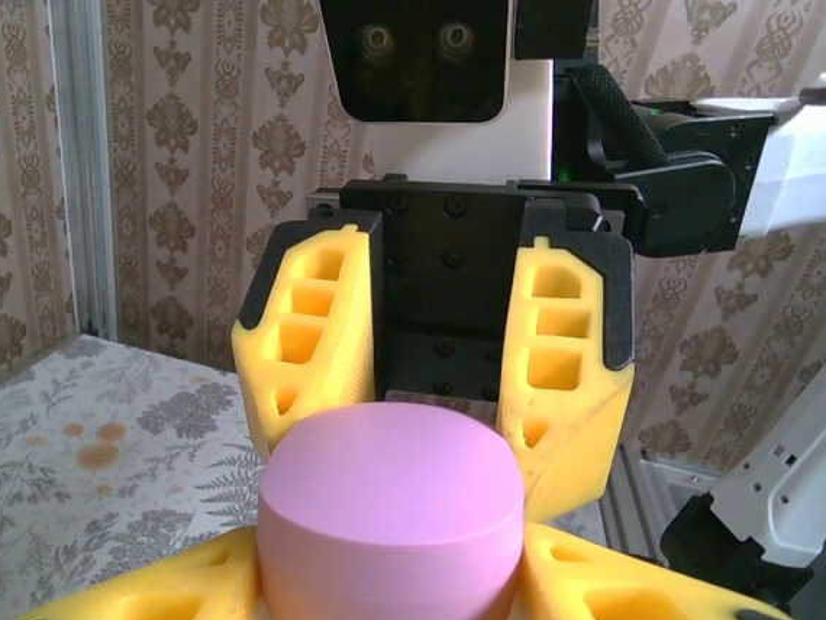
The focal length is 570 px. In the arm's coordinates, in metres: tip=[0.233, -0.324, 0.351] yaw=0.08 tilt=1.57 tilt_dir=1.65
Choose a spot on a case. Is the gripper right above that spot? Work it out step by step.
Case: pixel (389, 558)
Going straight down, the gripper lands at: (389, 555)
Gap right in the image: about -0.003 m
Gap up in the image: about -0.019 m
Image right, in the arm's axes = (cos(yaw), sin(yaw)) = (cos(0.08), sin(0.08)) = (0.997, 0.080)
Image up, in the arm's axes = (-sin(yaw), cos(yaw)) = (-0.080, 0.997)
Move = gap right * image right + gap up * image up = -0.003 * (0.997, 0.080) + (-0.019) * (-0.080, 0.997) = (-0.001, -0.019) m
Target = tip + move = (0.233, -0.324) + (-0.001, -0.019) = (0.232, -0.343) m
Distance to move = sqrt((-0.001)^2 + (-0.019)^2) = 0.019 m
Lined up (within 0.02 m)? 0.019 < 0.02, so yes
